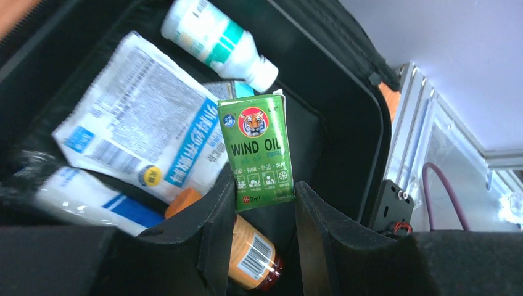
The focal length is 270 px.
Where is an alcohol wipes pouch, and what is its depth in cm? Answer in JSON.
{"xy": [139, 134], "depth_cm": 18.2}
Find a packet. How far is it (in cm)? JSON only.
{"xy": [253, 114], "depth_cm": 13.2}
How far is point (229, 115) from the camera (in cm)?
13.2
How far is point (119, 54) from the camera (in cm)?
16.4
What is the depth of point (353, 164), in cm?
26.1
